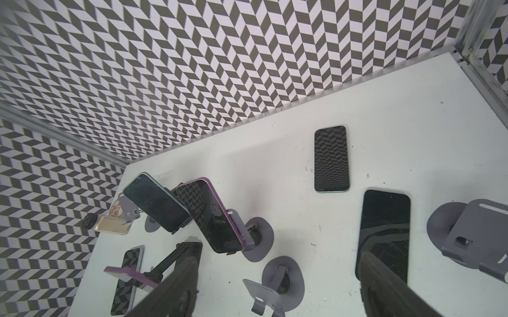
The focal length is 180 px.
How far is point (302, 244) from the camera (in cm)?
34.6
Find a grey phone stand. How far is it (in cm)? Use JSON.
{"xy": [281, 269], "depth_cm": 33.2}
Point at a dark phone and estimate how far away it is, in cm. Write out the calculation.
Location: (330, 144)
Edges: (329, 127), (332, 191)
Span in pixels = √((332 - 329)² + (191 - 127)²) = 64 px
True span ≈ 14.3 cm
Distance from the camera = focal length × true span / span in pixels = 180 × 14.3 / 64 = 40.2 cm
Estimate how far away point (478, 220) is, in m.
0.20
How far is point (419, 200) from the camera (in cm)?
30.0
